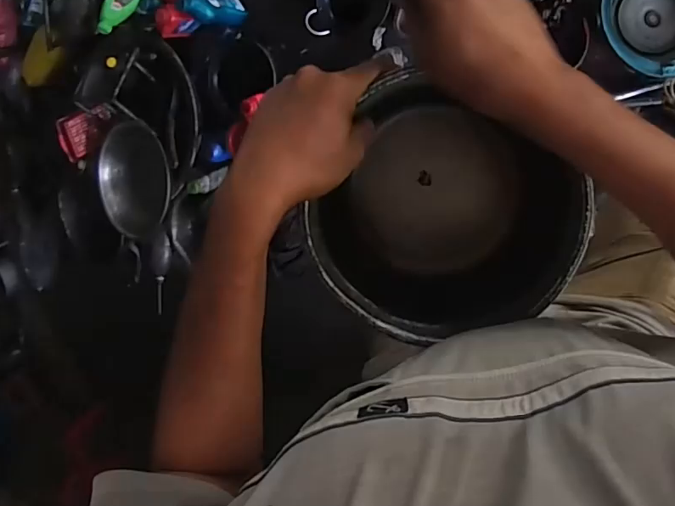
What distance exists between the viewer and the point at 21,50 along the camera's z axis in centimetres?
161.9

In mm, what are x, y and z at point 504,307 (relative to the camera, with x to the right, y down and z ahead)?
(152, 52, 462)

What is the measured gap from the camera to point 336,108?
0.35m

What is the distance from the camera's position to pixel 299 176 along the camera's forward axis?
1.169 ft

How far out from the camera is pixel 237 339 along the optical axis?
38.4 centimetres

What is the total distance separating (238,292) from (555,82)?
25.9 cm

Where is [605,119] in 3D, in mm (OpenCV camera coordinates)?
(167, -83, 290)

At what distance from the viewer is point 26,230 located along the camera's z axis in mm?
1933

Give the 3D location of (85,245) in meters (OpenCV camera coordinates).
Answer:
(-0.997, 0.000, 1.877)

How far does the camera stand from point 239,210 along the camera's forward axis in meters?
0.35

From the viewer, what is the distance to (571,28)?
105.7 centimetres

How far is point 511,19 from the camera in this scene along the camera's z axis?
0.972ft

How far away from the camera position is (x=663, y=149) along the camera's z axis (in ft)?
0.92
